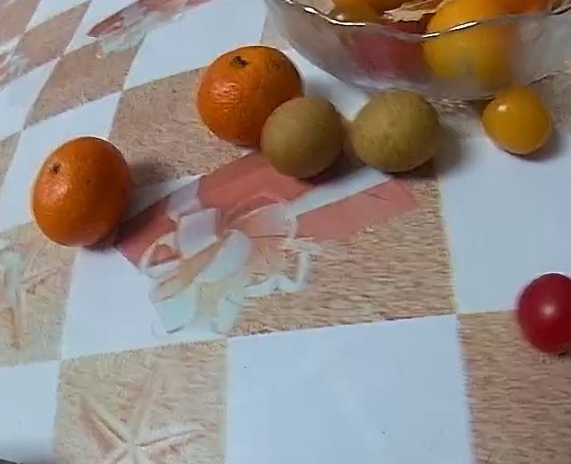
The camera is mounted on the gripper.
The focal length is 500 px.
I need to know: is point column 200, row 10 nearer the camera than point column 310, row 269 is?
No
Check whether the distance from the camera to point column 277, row 283 exceeds 7 cm.
Yes
If you measured from the camera, would point column 221, row 377 or point column 229, row 17 be closer? Reply in plain English.
Point column 221, row 377 is the nearer one.
which one closer to camera, point column 544, row 424 or point column 130, row 106? Reply in plain English.
Point column 544, row 424 is closest.
Give an estimate of the distance between point column 310, row 269 and point column 544, row 424. Reply in plain English.
7.9 cm
Using depth, how far is point column 200, row 10 from point column 229, row 17? Reply in plain English.
Roughly 2.4 cm.
distance point column 221, row 377 and point column 130, row 106
Reply in plain English.
13.8 cm or so.
